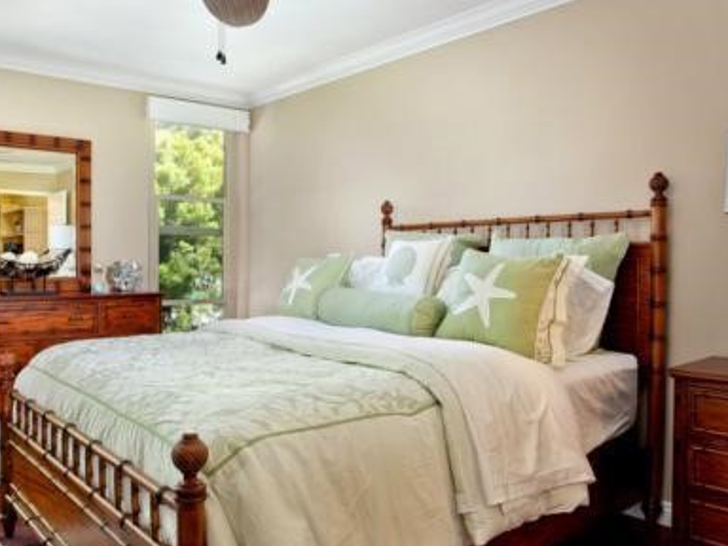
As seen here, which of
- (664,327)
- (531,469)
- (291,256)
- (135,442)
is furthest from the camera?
(291,256)

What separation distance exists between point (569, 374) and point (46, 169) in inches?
141

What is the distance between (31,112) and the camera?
4177 mm

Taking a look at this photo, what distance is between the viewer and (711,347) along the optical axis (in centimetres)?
280

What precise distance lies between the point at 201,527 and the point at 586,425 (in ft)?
5.35

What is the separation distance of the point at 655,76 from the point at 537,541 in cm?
201

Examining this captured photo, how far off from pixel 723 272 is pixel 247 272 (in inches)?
140

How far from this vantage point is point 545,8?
3282mm

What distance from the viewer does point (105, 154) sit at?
4511 millimetres

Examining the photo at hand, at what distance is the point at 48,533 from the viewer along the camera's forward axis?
2.24m

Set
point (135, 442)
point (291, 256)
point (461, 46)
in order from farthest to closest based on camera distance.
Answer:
point (291, 256), point (461, 46), point (135, 442)

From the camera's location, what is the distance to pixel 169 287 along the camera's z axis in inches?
193

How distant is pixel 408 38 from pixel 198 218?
2230 mm

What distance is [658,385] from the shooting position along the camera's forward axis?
9.50 feet

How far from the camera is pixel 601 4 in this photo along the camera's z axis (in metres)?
3.09

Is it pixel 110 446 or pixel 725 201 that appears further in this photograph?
pixel 725 201

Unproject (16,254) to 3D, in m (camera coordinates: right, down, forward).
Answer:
(-2.28, -0.12, 4.05)

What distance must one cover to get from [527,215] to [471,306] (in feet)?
2.99

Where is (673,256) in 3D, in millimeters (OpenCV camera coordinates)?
(1321, -73, 2895)

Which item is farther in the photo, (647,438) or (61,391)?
(647,438)

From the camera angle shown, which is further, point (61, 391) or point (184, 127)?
point (184, 127)

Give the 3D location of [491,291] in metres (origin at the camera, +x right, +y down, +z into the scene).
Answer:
(0.51, 0.07, 2.66)

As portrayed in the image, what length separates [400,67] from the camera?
4052 mm
